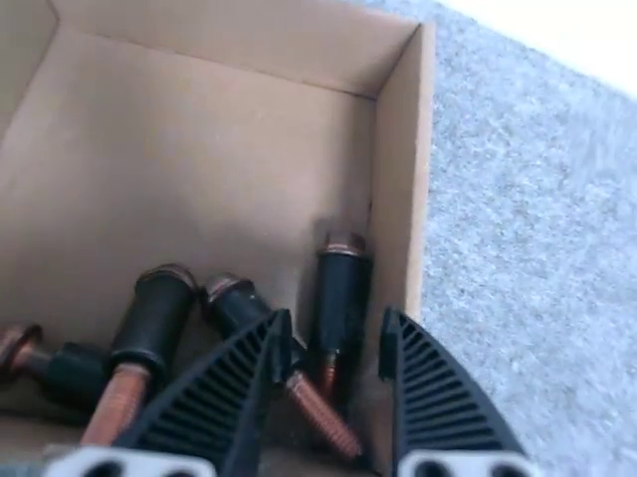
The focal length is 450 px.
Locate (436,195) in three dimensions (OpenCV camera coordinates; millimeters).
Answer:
(48, -20, 203)

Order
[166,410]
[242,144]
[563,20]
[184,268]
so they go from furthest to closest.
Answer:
[563,20]
[242,144]
[184,268]
[166,410]

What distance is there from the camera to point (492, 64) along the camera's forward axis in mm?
232

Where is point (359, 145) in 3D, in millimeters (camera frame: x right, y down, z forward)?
(13, -42, 199)

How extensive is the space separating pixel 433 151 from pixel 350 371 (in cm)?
10.9

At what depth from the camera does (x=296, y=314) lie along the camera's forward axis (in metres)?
0.17

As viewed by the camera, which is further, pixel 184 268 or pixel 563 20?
pixel 563 20

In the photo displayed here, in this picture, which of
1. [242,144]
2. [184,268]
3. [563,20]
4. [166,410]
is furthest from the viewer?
[563,20]

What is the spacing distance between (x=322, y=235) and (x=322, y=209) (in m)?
0.01

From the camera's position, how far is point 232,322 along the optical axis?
5.91 inches

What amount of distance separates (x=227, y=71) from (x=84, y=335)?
0.12 meters

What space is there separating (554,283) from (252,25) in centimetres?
16.7

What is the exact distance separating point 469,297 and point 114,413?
0.455 feet

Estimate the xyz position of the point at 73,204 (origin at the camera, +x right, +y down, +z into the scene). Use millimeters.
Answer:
(-96, -13, 169)

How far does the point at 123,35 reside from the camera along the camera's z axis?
184mm

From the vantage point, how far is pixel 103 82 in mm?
185

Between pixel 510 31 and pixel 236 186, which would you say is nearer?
pixel 236 186

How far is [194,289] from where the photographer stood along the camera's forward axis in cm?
15.8

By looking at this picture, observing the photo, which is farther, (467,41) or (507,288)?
(467,41)

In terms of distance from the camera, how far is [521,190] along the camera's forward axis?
21.2 centimetres

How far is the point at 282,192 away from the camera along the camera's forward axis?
187mm

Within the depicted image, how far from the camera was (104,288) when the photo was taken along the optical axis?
0.16 m

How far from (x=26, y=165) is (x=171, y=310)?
0.09 m
